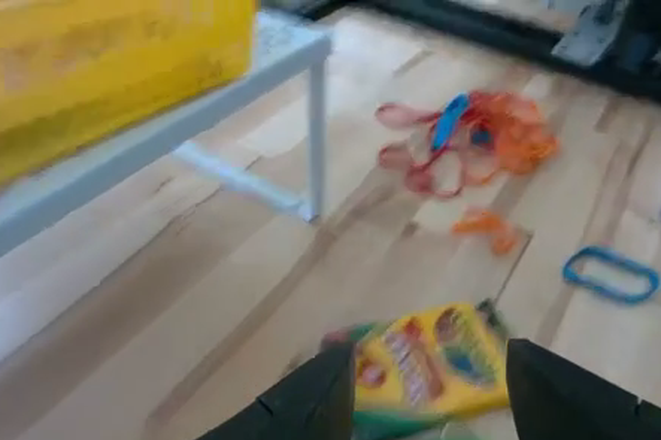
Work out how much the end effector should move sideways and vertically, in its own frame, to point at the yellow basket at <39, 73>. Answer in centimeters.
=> 12.3 centimeters to the left, then 6.3 centimeters up
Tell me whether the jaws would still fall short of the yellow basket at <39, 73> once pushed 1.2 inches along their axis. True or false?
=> True
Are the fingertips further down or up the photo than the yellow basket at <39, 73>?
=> Down
